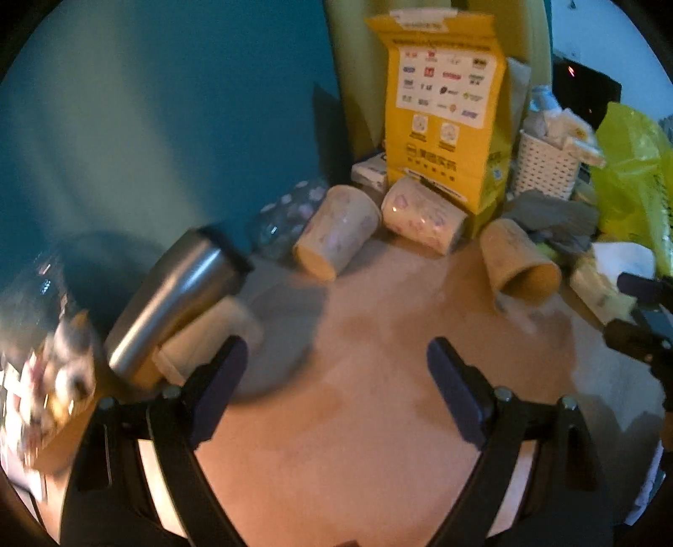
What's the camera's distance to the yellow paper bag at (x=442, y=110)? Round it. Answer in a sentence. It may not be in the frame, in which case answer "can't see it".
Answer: I'd say 22 centimetres.
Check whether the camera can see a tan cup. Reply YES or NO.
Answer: YES
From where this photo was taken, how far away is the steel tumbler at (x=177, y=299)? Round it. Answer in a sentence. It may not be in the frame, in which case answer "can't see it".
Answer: The camera is 19 centimetres from the steel tumbler at (x=177, y=299).
